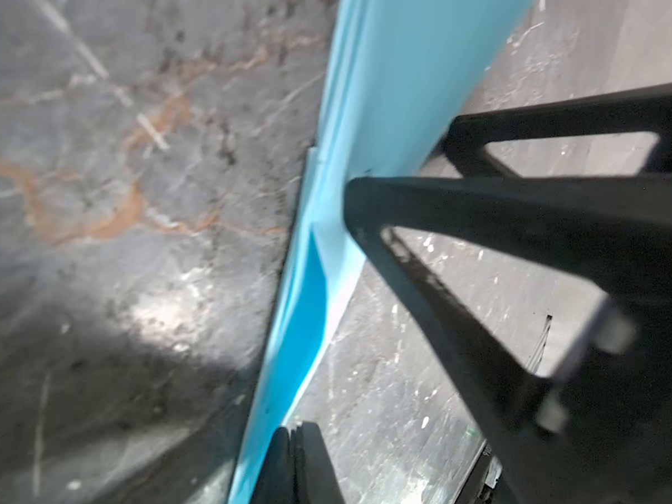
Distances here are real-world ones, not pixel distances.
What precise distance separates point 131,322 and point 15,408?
19mm

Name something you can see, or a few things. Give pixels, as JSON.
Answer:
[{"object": "slim light-blue paper plane", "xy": [392, 65]}]

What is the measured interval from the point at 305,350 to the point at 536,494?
5.7cm

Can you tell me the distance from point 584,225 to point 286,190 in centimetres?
5.6

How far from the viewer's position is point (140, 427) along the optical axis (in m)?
0.070

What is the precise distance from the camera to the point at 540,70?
23.8cm

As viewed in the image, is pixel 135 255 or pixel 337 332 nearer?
pixel 135 255

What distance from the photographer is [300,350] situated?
103mm

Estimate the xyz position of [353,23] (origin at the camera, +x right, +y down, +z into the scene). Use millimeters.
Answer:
(4, -52, 89)

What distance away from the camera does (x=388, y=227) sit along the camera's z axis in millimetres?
95

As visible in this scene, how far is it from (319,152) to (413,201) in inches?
1.00

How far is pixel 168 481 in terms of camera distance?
0.263 ft

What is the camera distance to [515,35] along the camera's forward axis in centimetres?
18.9

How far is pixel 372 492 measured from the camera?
0.186 meters

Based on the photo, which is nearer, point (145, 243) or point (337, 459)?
point (145, 243)

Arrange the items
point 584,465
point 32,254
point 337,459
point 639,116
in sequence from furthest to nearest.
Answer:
1. point 337,459
2. point 639,116
3. point 584,465
4. point 32,254

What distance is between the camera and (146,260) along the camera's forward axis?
63 millimetres

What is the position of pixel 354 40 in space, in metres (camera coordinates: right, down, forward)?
(0.004, -0.049, 0.091)
